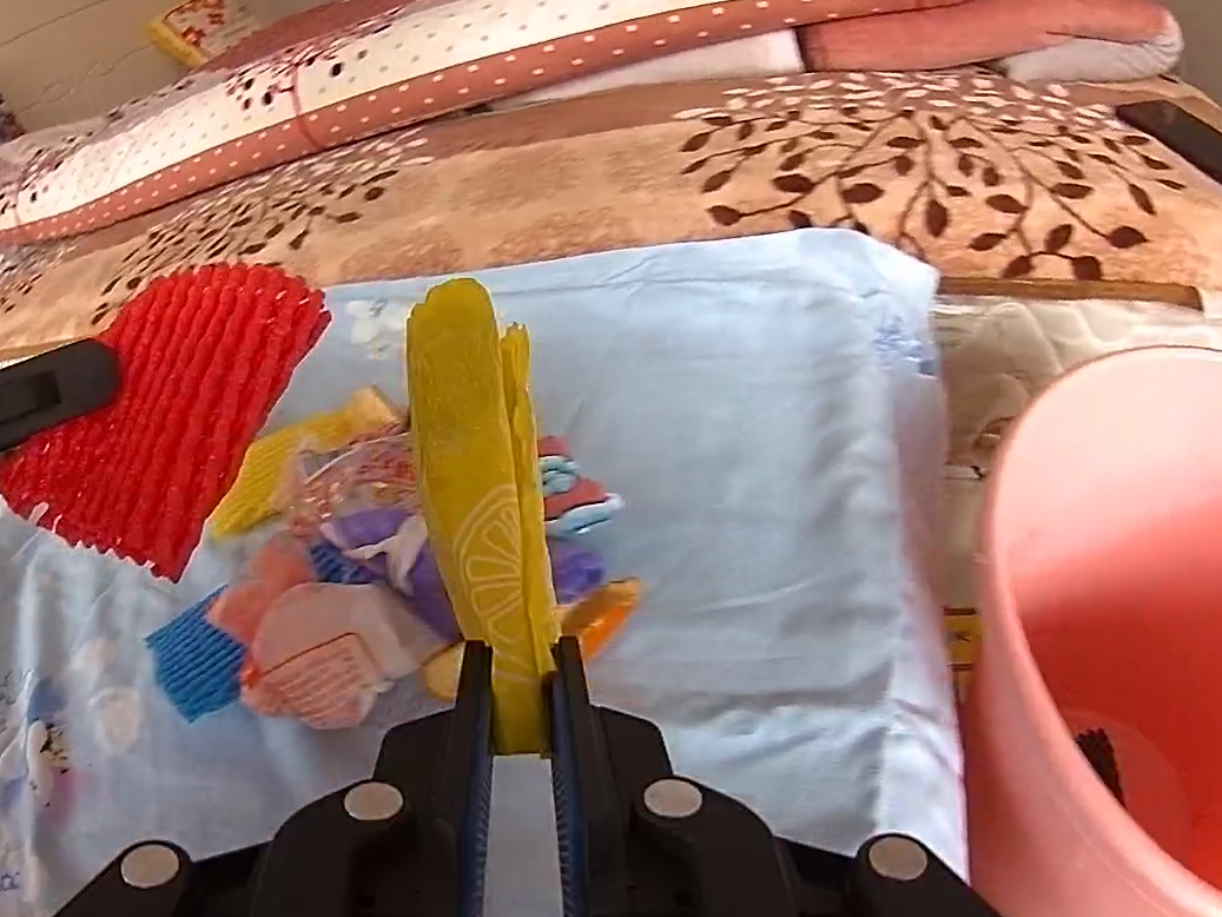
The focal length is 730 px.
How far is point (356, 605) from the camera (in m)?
0.21
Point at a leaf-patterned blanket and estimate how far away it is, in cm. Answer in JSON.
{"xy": [1016, 189], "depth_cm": 33.7}
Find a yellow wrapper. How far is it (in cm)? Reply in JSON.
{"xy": [473, 422], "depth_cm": 13.2}
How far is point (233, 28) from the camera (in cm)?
167.7
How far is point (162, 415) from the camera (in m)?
0.16
